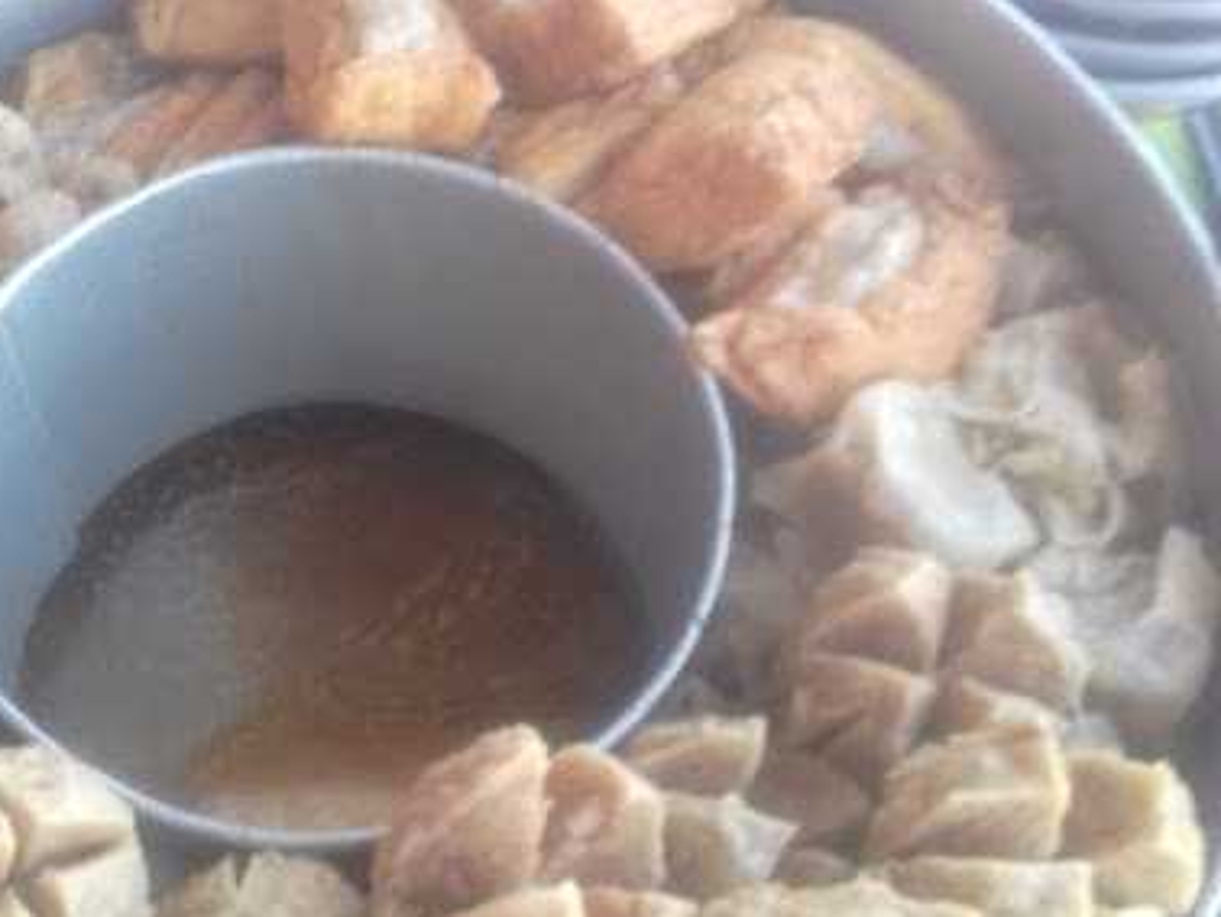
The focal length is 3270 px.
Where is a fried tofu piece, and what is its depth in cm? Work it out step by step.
Position in the image: (863, 302)
Endpoints: (723, 380), (1002, 218)
Size in the image = √((1002 − 723)² + (380 − 218)²) = 323 px
True size ≈ 7.2 cm
Depth = focal length × true size / size in the image = 3270 × 7.2 / 323 = 72.9 cm
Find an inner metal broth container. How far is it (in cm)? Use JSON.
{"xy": [315, 338], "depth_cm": 82.8}
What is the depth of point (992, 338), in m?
0.74
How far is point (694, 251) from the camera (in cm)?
75.2
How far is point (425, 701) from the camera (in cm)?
76.6
